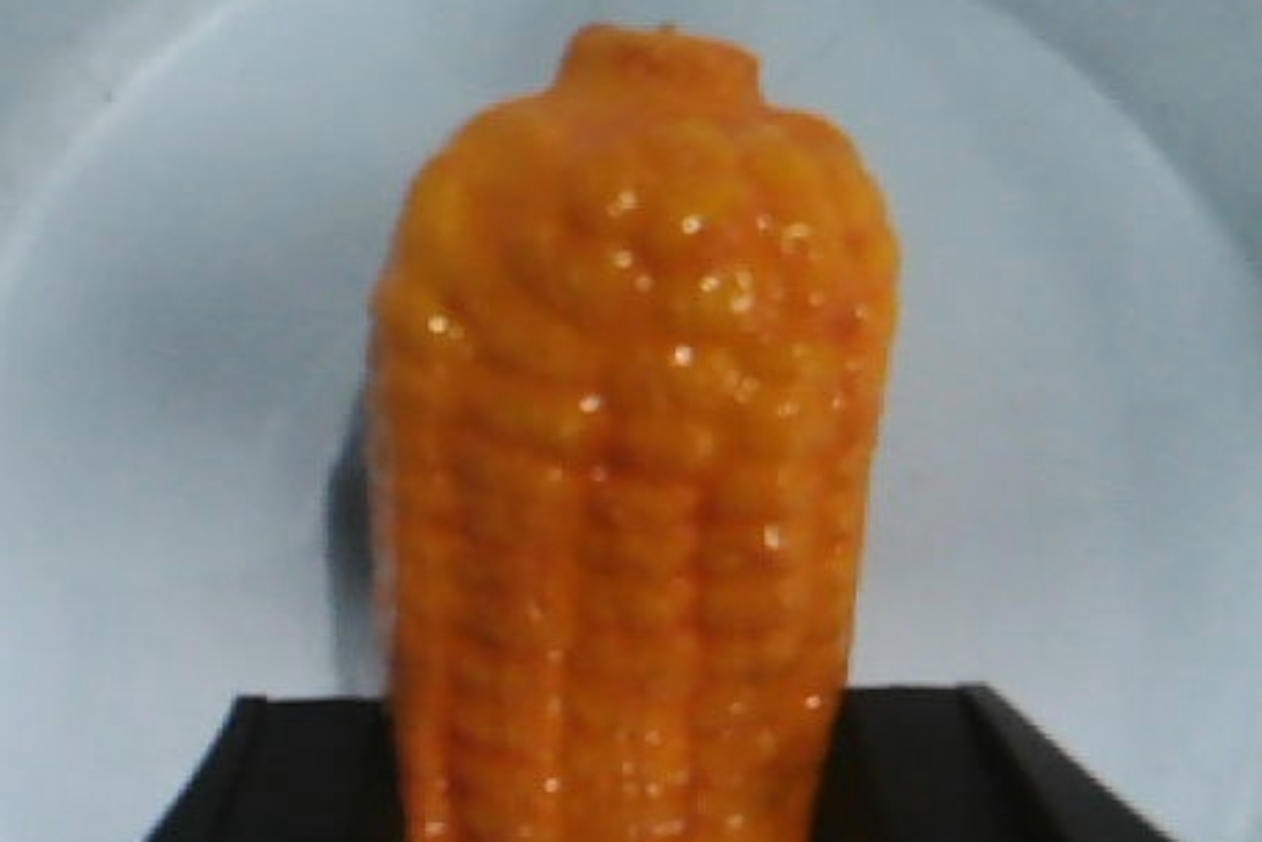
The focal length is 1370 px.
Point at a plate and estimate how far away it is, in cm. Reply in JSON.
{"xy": [40, 493], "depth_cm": 15.5}
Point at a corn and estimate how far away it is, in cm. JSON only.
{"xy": [635, 304], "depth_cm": 9.7}
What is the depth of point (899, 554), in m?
0.16
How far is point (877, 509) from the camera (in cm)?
15.6
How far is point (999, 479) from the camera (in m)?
0.16
